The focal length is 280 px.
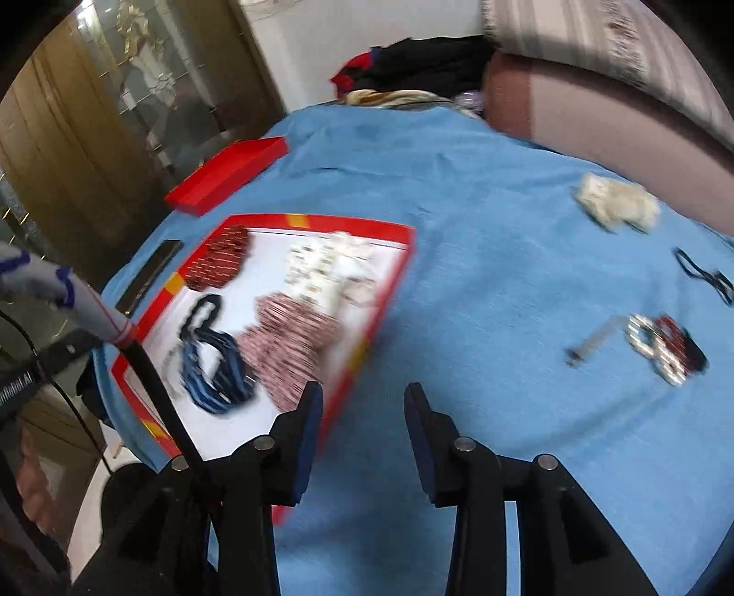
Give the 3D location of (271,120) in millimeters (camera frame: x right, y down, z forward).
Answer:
(-368, -798, 903)

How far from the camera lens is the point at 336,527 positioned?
141 mm

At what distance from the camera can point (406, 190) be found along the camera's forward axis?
319 mm

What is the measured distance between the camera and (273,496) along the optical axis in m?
0.06

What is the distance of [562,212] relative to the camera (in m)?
0.24

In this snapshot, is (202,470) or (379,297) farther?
(379,297)

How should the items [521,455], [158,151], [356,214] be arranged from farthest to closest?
[158,151] > [356,214] > [521,455]

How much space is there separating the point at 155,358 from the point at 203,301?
0.292 feet

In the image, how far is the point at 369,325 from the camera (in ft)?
0.67

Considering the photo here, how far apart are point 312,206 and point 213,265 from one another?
144 mm

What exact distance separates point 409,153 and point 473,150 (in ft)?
0.32

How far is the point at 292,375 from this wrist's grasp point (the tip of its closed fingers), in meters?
0.06

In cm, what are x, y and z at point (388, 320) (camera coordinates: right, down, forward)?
(2.1, 0.3, 22.3)

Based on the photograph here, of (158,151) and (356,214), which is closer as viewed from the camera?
(356,214)

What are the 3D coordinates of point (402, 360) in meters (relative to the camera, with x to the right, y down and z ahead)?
(0.029, 0.032, 0.201)

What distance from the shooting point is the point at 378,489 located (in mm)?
152

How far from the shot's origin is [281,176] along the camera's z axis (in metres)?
0.43

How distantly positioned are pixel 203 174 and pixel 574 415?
0.80 meters

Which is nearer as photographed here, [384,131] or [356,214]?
[356,214]

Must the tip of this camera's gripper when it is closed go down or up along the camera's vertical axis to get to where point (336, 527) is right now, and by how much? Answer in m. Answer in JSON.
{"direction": "down", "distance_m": 0.096}

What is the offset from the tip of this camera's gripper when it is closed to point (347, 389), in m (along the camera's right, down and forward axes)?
(-0.011, 0.015, 0.065)

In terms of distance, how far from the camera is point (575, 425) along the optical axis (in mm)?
140

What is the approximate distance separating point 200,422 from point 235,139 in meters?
1.05

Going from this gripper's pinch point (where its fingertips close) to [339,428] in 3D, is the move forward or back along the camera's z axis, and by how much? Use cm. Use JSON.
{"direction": "forward", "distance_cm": 5.3}

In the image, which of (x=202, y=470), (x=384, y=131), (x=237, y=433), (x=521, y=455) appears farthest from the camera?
(x=384, y=131)

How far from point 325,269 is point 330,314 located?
38 mm

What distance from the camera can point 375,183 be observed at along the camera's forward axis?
0.34 m
